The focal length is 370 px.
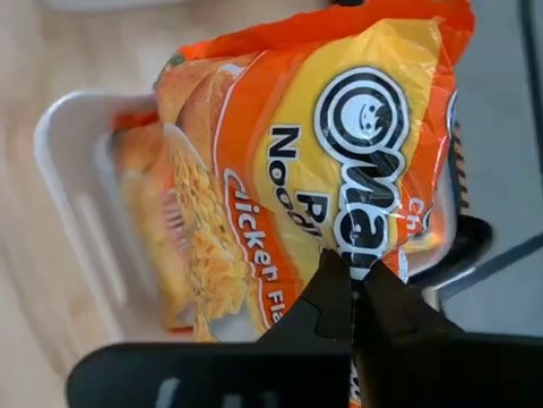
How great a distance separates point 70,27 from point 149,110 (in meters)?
0.06

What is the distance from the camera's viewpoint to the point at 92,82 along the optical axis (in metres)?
0.22

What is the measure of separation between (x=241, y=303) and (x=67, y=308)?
0.15m

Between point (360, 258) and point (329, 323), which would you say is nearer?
point (329, 323)

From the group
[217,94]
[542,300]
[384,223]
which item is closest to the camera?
[384,223]

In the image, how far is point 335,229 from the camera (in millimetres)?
88

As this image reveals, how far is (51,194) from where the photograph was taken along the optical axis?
21.8 centimetres

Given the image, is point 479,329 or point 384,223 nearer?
point 384,223

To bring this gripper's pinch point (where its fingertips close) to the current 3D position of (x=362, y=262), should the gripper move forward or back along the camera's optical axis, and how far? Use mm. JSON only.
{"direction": "back", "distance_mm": 21}

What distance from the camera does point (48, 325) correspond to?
0.735 feet

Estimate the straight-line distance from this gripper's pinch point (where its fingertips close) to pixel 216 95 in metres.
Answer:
0.06

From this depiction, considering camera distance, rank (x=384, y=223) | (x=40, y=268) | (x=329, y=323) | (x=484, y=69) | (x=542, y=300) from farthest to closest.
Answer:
(x=542, y=300), (x=484, y=69), (x=40, y=268), (x=384, y=223), (x=329, y=323)

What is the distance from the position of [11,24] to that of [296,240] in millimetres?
207

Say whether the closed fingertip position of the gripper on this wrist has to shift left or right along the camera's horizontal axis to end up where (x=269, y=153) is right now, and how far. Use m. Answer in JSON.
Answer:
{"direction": "left", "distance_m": 0.021}

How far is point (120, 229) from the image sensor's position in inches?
9.13

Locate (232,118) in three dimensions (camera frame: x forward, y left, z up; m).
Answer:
(0.106, 0.011, 0.024)

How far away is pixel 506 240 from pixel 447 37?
4.943ft

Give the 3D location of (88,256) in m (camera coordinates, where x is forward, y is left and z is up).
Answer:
(0.227, 0.108, -0.031)

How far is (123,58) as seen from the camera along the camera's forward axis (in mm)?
223

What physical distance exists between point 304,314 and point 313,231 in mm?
30

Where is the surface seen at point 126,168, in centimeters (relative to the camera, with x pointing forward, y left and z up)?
(22.9, 8.7, 2.1)

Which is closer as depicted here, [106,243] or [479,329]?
[106,243]

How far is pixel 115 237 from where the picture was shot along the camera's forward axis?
0.23 m

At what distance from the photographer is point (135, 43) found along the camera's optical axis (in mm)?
224

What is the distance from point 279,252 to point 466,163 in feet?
4.30

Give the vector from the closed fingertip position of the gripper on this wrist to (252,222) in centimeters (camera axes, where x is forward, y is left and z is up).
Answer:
(0.3, 2.6, 1.4)

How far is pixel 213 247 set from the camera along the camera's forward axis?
12.8 centimetres
